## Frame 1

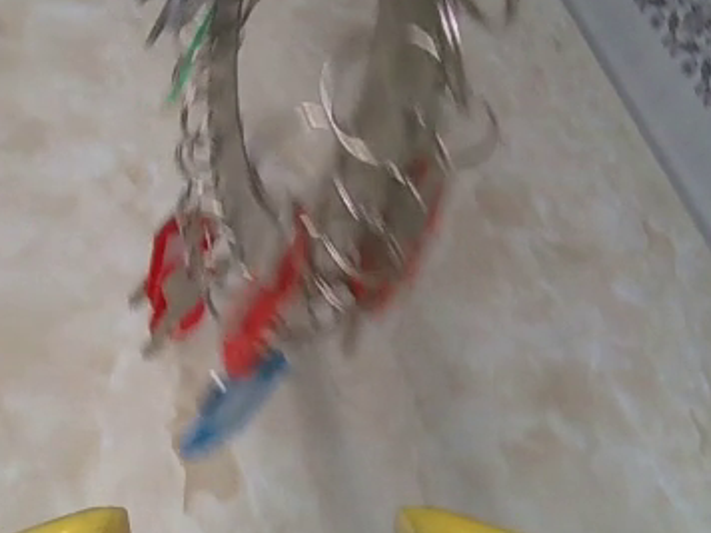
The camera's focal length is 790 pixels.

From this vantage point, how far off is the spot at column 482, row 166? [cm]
Around 53.8 cm.
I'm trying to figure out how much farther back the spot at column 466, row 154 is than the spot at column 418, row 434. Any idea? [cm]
Around 15.5 cm.
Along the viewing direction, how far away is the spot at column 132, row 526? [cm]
Around 28.7 cm.
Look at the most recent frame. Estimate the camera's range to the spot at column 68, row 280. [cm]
Around 33.1 cm.
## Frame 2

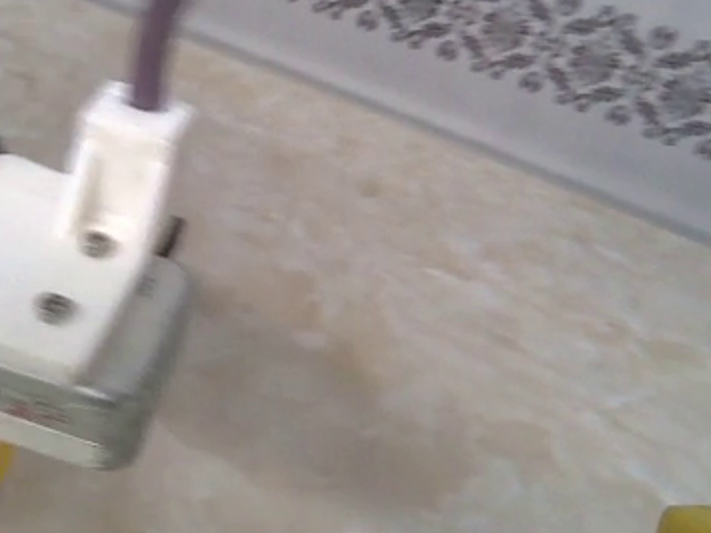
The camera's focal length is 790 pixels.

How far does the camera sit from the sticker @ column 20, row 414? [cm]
Around 14.5 cm.
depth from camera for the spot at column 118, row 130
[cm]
Around 15.0 cm.
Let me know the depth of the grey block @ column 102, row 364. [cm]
Around 14.1 cm.
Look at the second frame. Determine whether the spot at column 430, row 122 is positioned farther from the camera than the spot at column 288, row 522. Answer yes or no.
Yes.
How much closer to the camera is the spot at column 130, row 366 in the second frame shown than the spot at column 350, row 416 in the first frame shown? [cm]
22.3 cm.
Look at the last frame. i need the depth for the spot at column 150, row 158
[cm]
Around 15.3 cm.
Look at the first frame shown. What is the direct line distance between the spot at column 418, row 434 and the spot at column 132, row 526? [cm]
Around 14.7 cm.
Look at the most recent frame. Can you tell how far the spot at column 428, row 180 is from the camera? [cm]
Around 50.0 cm.
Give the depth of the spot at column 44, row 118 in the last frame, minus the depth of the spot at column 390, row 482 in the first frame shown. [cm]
8.7 cm.
